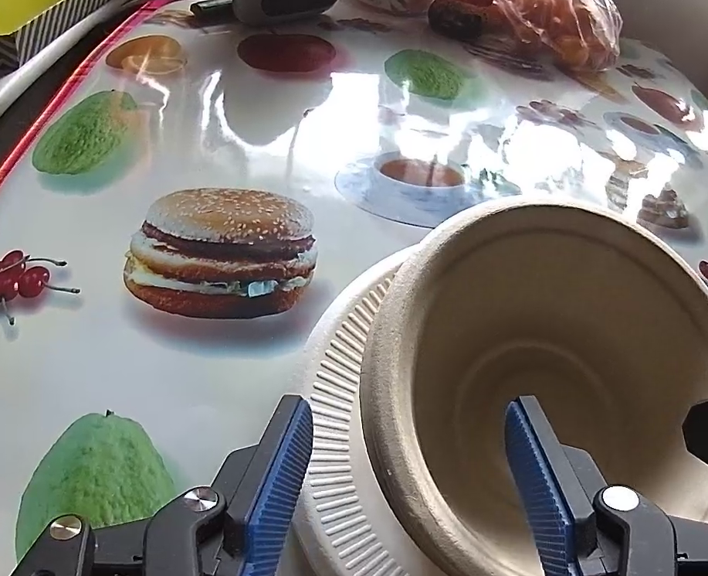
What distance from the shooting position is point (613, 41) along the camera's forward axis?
439 mm

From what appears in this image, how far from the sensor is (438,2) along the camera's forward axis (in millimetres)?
421

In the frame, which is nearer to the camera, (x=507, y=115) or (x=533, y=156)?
(x=533, y=156)

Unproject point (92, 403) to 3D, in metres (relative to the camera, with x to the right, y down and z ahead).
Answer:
(-0.107, 0.046, 0.168)

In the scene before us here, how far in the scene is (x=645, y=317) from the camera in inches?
5.87

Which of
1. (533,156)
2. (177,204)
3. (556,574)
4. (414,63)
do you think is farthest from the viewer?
(414,63)

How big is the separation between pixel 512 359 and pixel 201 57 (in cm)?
32.4

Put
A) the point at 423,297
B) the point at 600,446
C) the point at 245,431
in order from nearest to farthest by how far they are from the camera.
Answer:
1. the point at 423,297
2. the point at 600,446
3. the point at 245,431

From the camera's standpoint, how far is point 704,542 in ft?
0.18

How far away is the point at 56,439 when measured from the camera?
0.16 metres

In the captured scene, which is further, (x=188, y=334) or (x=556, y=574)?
(x=188, y=334)

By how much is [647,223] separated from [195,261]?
29.5cm

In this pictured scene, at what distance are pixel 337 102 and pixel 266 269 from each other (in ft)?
0.51

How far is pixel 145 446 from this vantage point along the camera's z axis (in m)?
0.16

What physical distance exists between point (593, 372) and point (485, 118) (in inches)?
9.26

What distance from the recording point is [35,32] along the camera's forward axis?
0.32 m

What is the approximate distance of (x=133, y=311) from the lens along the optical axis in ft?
0.64

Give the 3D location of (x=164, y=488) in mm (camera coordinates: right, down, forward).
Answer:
(-71, 72, 154)

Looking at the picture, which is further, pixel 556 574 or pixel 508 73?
pixel 508 73

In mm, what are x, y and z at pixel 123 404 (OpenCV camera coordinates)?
(-93, 46, 170)

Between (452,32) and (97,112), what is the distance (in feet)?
1.15

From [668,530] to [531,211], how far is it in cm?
10.7

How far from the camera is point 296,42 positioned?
369 millimetres
